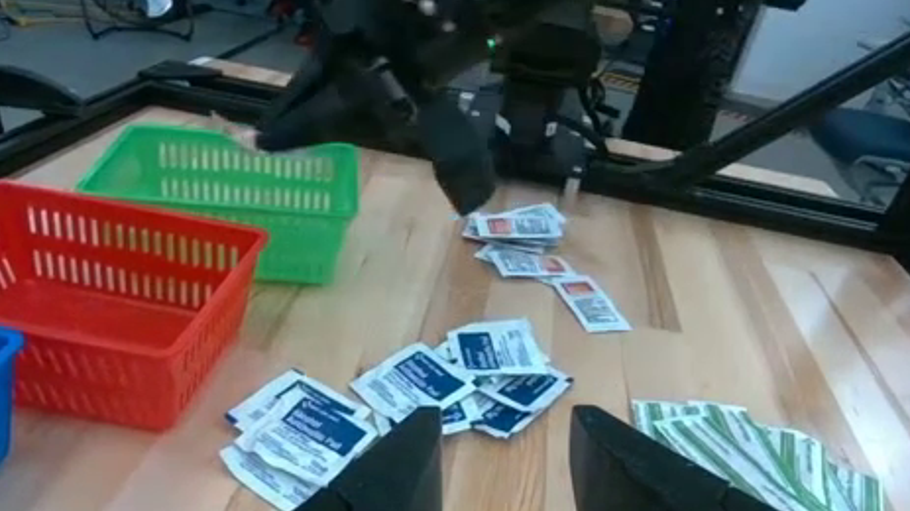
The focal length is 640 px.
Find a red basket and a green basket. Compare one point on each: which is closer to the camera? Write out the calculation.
Red basket: at (114, 280), depth ≈ 35.5 cm
Green basket: at (179, 168), depth ≈ 44.2 cm
Depths: 35.5 < 44.2
Answer: red basket
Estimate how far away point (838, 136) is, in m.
2.408
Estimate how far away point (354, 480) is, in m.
0.076
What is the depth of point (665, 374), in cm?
38.3
